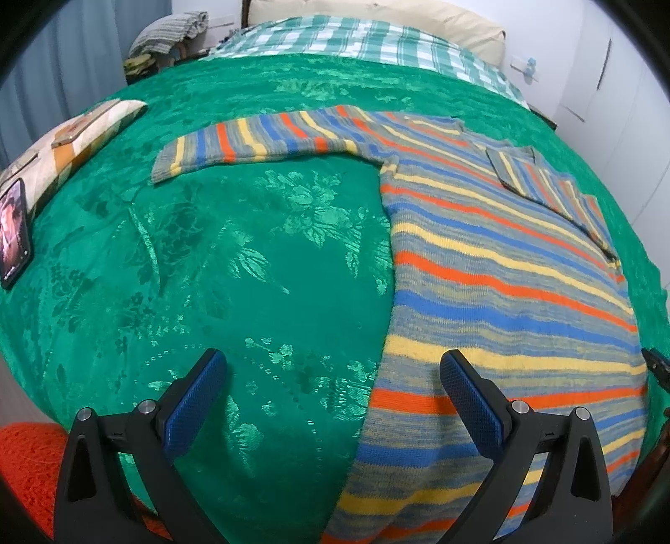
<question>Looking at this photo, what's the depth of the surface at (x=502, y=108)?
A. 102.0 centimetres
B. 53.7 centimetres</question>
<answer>B. 53.7 centimetres</answer>
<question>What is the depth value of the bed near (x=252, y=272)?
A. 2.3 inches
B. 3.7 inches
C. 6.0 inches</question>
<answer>C. 6.0 inches</answer>
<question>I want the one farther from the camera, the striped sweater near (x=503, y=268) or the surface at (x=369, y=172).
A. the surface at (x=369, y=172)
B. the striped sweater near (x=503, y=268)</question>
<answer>A. the surface at (x=369, y=172)</answer>
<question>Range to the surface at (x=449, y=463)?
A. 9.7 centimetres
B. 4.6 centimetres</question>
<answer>A. 9.7 centimetres</answer>
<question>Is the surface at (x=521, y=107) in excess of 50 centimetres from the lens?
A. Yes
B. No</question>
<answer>A. Yes</answer>
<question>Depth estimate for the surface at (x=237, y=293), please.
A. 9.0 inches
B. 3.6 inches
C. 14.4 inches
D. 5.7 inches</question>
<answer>D. 5.7 inches</answer>
